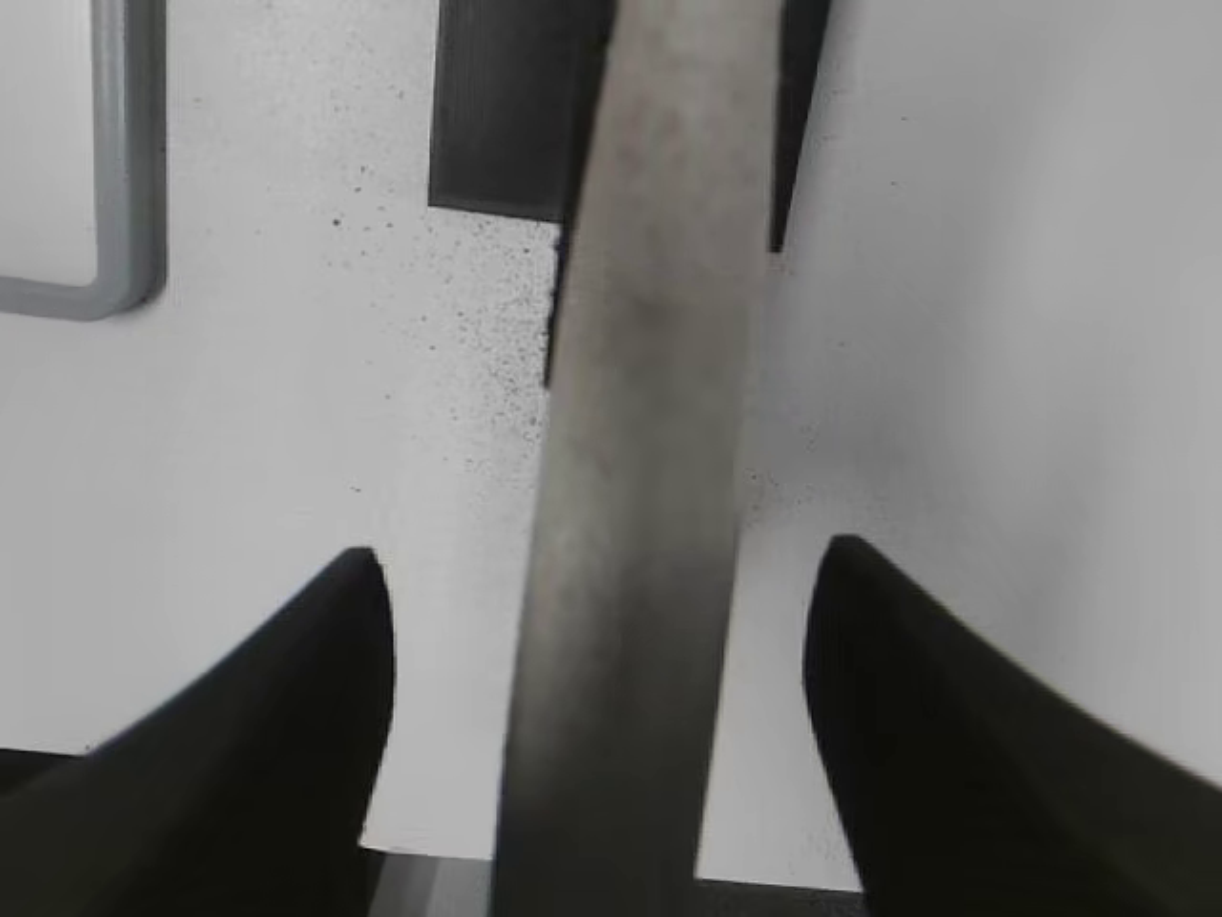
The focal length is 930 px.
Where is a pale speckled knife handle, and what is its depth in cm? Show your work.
Location: (625, 616)
Edge pixels: (546, 446), (733, 470)
Size in pixels = √((733 - 546)² + (470 - 446)²) = 189 px
Physical size ≈ 1.6 cm
Distance from the camera = focal length · physical size / size in pixels = 930 · 1.6 / 189 = 7.9 cm
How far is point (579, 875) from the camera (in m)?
0.08
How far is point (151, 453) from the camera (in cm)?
22.1
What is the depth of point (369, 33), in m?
0.19
